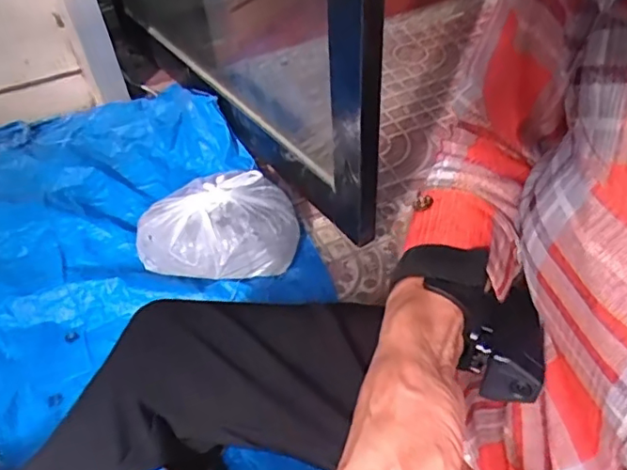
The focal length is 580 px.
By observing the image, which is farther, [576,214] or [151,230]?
[151,230]

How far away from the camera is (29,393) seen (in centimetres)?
87.4

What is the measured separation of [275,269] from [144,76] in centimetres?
69.7

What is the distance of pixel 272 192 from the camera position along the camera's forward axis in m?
1.02

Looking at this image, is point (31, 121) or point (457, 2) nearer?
point (31, 121)

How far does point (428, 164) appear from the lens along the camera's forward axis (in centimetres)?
120.5

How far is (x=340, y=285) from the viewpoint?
3.245 ft

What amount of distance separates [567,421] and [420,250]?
120 millimetres

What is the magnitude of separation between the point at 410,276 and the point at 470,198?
0.234ft

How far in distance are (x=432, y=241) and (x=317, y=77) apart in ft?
3.85

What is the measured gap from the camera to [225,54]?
1.46 metres

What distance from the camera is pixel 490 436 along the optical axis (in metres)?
0.38

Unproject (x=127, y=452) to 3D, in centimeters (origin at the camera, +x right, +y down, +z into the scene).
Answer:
(-18.6, 21.8, 57.7)

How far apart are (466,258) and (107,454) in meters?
0.44

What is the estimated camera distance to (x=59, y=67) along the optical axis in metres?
1.24

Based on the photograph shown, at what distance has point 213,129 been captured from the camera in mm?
1138

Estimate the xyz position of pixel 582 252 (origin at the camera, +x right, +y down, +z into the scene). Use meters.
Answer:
(0.103, 0.007, 0.218)

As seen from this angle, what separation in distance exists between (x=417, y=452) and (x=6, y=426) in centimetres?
77.9

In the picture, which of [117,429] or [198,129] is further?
[198,129]

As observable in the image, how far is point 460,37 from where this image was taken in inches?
62.15

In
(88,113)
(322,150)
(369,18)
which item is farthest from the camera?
(88,113)

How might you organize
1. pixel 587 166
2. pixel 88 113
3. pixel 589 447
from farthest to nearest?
pixel 88 113 → pixel 589 447 → pixel 587 166

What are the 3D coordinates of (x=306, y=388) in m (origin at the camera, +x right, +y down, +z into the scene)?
(-0.006, 0.136, 0.508)
